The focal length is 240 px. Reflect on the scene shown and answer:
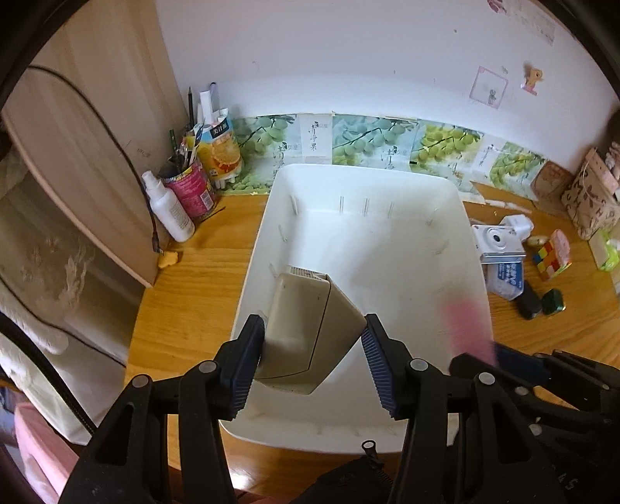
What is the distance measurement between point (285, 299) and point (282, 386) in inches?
1.85

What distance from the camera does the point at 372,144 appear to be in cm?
40.6

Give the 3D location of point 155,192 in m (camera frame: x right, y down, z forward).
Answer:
(-0.214, -0.092, 0.271)

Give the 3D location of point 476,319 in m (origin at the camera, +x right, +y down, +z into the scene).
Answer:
(0.174, 0.063, 0.201)

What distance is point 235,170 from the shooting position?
1.267ft

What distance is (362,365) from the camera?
24.9 centimetres

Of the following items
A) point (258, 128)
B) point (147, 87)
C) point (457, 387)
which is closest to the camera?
point (457, 387)

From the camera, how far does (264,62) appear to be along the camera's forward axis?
0.28 m

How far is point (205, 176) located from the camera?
1.122 ft

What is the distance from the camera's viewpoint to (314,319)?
10.0cm

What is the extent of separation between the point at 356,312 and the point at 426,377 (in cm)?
4.4

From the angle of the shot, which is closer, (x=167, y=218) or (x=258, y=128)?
(x=167, y=218)

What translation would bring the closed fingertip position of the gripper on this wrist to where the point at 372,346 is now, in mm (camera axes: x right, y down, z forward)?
(29, 5, -29)

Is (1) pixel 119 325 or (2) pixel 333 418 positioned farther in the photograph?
(1) pixel 119 325

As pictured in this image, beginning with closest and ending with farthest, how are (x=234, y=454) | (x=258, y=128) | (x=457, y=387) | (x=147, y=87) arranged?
(x=457, y=387)
(x=234, y=454)
(x=147, y=87)
(x=258, y=128)

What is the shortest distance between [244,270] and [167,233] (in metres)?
0.16

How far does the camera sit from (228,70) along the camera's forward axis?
285mm

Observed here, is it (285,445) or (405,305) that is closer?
(285,445)

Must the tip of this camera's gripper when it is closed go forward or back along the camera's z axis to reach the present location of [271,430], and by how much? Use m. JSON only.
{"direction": "forward", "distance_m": 0.054}

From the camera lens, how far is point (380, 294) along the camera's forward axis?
29.2 cm

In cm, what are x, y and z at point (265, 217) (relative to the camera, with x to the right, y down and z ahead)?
(-5.0, -4.6, 25.7)

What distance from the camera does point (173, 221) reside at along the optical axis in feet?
1.03

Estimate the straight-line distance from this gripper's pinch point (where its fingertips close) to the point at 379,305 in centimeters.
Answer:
17.8

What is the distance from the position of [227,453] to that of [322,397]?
0.14m

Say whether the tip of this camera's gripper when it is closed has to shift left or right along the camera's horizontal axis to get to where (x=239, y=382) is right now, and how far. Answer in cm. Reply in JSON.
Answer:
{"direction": "left", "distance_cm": 2.6}

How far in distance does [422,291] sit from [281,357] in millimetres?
247

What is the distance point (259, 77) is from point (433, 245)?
0.39 meters
